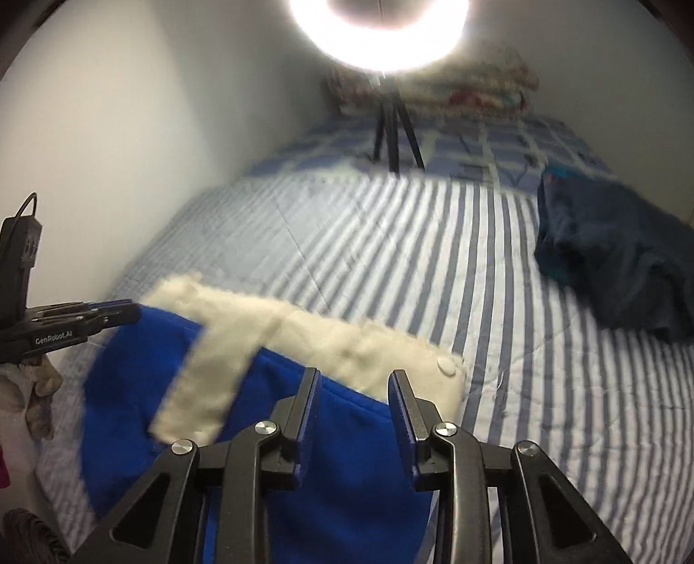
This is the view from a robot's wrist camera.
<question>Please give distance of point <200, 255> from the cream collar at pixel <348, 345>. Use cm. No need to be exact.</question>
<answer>34 centimetres</answer>
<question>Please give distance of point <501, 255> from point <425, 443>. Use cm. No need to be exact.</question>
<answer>32 centimetres</answer>
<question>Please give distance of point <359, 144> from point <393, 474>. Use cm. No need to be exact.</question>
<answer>74 centimetres</answer>
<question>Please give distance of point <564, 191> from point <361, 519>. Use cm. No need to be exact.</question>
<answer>45 centimetres</answer>
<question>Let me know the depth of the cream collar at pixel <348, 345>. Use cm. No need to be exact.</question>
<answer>21 centimetres</answer>
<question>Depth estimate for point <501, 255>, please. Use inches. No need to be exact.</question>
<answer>13 inches</answer>
